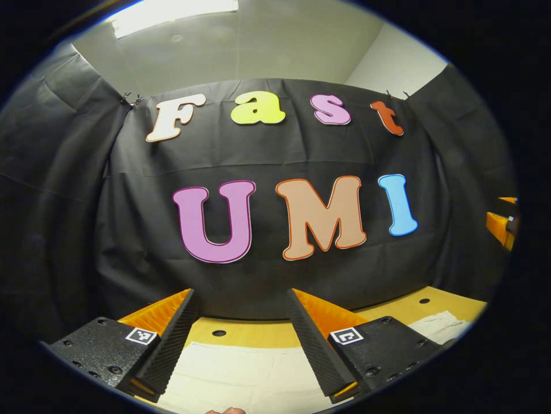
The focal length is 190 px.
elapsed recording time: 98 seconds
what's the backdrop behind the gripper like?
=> it's a dark, slightly wrinkled cloth hung up like a curtain.
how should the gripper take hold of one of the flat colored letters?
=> gently pinch it by the edges
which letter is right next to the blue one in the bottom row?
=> the tan m is just to the left of the blue letter.
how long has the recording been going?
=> it's been going for 98 seconds.
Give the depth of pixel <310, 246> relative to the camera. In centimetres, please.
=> 57.1 centimetres
